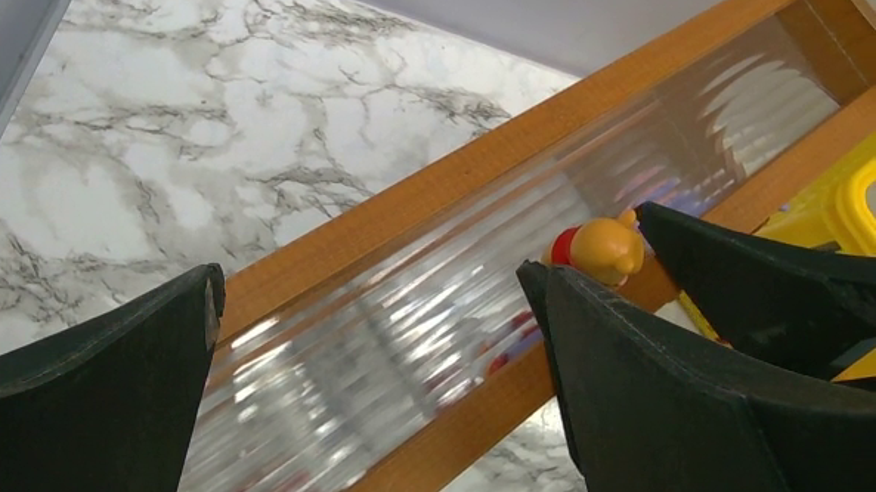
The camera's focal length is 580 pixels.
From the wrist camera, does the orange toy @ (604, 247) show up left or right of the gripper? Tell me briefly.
Relative to the gripper, the orange toy @ (604, 247) is on the right.
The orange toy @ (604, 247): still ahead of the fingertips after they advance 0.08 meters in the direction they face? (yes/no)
No.
